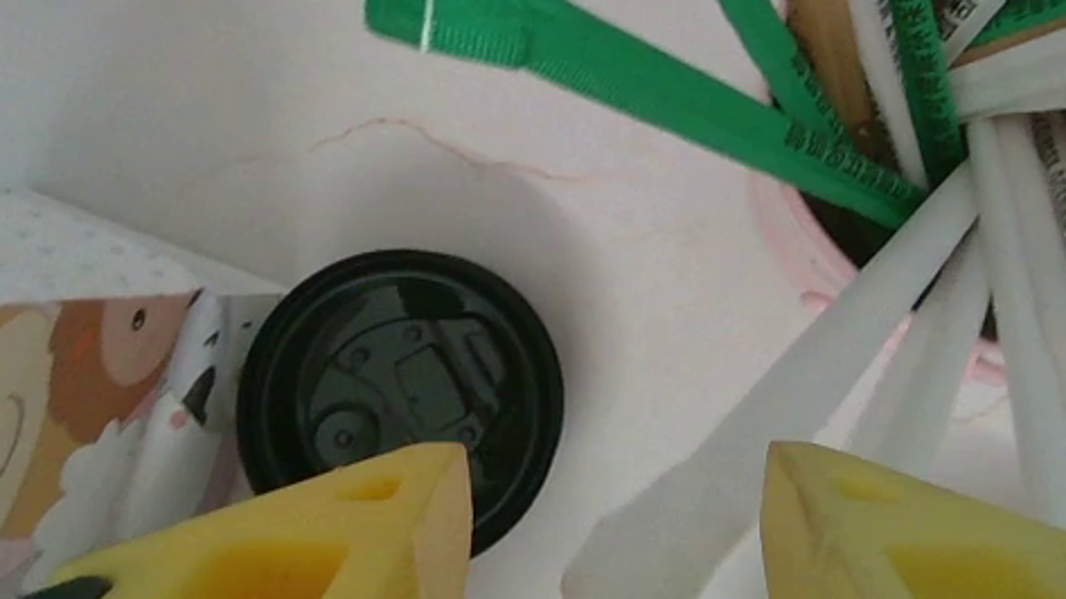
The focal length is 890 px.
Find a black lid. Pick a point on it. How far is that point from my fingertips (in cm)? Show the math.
Where the fingertips would meet: pixel (616, 487), depth ≈ 9.4 cm
Black lid: pixel (395, 350), depth ≈ 26.3 cm
Forward = object depth − fingertip depth = 26.3 − 9.4 = 16.9 cm
Right of the fingertips ≈ -6.3 cm
Down from the fingertips ≈ 2.0 cm
Straight-line distance = √(forward² + right² + down²) = √(16.9² + (-6.3)² + 2.0²) = 18.1 cm
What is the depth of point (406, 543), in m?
0.070
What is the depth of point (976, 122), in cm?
20.3
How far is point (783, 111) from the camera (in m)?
0.169
